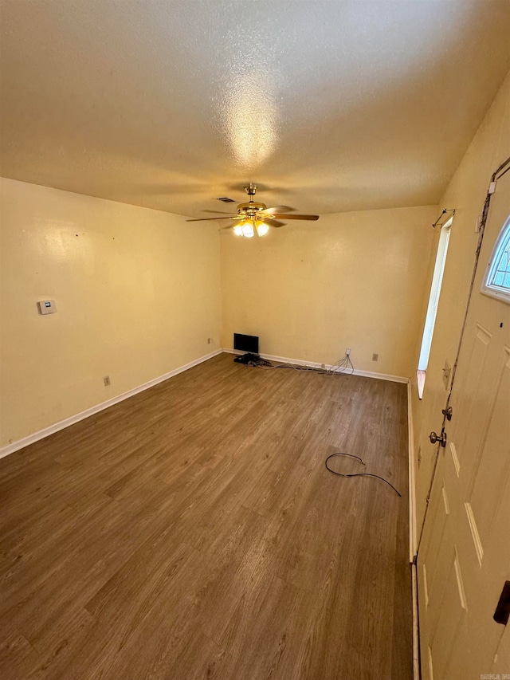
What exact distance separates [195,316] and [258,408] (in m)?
2.07

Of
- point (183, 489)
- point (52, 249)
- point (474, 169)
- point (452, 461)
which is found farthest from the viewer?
point (52, 249)

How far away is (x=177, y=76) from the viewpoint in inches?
40.8

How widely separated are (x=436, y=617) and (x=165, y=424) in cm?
256

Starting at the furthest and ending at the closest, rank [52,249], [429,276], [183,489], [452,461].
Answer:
[429,276]
[52,249]
[183,489]
[452,461]

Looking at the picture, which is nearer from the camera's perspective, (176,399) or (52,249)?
(52,249)

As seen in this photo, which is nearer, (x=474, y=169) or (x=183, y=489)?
(x=474, y=169)

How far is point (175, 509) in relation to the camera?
1925 millimetres

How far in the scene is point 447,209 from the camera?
226cm

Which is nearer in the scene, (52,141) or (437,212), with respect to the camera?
(52,141)

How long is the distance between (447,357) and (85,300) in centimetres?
334

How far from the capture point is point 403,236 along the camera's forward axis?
3562 mm

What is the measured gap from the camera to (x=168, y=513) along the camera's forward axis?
74.3 inches

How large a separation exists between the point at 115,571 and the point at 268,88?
2.57 meters

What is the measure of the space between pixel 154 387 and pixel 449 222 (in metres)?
3.85

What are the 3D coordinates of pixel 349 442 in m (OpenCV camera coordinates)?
(0.95, 1.04, 2.67)

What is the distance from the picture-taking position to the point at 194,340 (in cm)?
460

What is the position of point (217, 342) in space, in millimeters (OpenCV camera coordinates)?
(-732, 47, 5219)

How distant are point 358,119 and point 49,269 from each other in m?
2.85

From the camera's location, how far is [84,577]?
1.49 m

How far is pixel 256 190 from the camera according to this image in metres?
2.62

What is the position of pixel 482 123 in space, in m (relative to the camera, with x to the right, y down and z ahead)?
(1.14, -1.08, 1.32)

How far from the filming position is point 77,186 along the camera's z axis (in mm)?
2492
